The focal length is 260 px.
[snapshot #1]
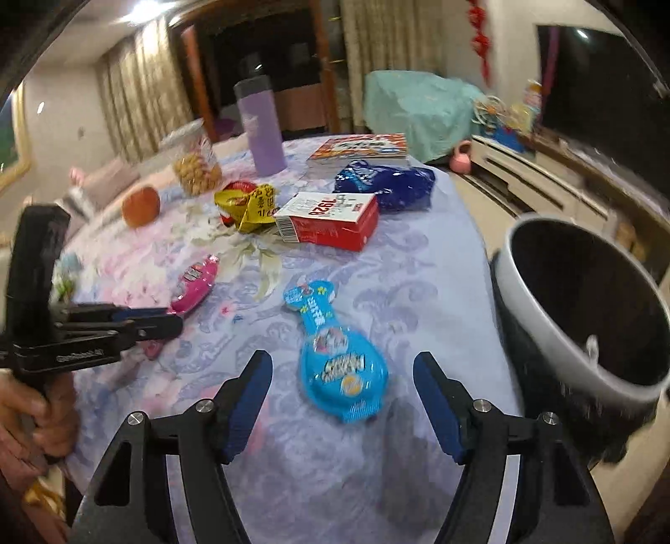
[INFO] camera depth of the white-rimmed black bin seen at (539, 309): 110 mm
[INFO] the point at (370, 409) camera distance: 115 mm
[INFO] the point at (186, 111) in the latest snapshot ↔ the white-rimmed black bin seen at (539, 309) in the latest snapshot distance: 2985 mm
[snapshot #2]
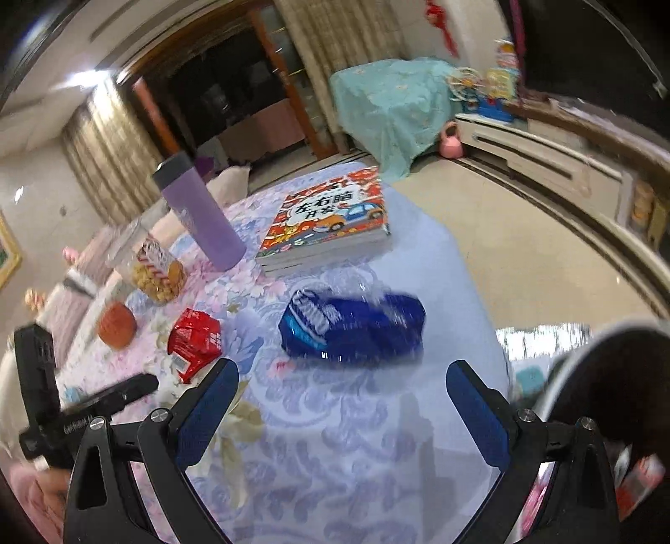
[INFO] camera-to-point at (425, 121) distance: 1332 mm
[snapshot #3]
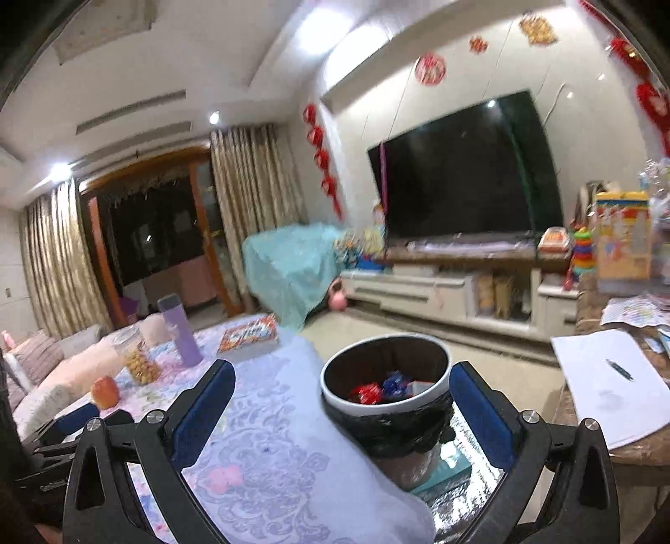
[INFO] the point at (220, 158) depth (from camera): 2399 mm
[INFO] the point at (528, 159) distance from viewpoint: 819 mm
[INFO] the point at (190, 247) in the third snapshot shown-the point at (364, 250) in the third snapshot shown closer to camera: The point at (364, 250) in the third snapshot shown
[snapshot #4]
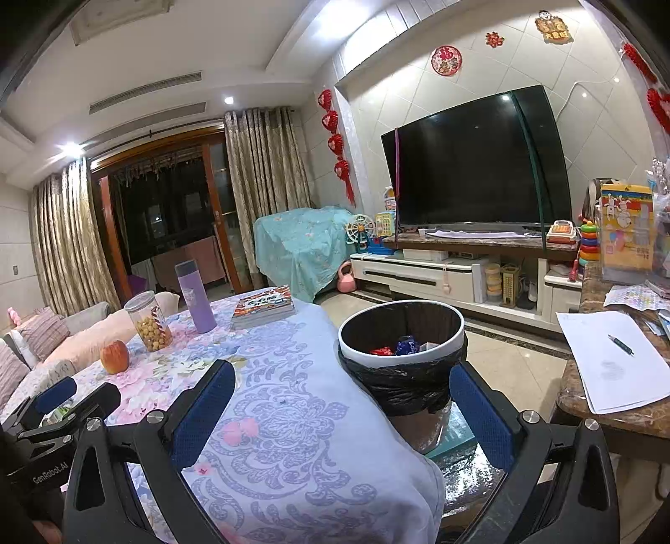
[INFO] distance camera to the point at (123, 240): 2676 mm
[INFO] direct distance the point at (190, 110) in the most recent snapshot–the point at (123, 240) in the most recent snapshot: 2089 mm
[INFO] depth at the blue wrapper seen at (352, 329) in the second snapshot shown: 161 mm
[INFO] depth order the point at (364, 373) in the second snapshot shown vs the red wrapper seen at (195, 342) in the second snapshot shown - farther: The red wrapper seen at (195, 342) in the second snapshot shown
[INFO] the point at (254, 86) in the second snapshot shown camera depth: 2440 mm
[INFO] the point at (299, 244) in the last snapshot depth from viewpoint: 2185 mm
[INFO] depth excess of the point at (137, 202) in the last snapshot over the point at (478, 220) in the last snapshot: 1407 mm
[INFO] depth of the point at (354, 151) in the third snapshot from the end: 2180 mm
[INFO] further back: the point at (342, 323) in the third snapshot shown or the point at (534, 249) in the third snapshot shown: The point at (342, 323) in the third snapshot shown
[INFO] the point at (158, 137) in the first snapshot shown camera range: 1852 mm
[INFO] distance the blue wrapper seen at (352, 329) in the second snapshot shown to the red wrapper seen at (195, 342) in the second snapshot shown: 174 mm
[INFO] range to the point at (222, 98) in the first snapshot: 2591 mm
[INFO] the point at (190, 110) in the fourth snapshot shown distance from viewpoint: 1892 mm
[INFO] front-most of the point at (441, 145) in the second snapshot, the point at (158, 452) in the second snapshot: The point at (158, 452) in the second snapshot
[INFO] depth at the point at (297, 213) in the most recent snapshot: 2638 mm
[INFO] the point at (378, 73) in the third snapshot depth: 1459 mm
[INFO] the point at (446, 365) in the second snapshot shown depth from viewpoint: 154 mm
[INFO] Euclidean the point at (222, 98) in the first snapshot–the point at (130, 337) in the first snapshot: 3934 mm
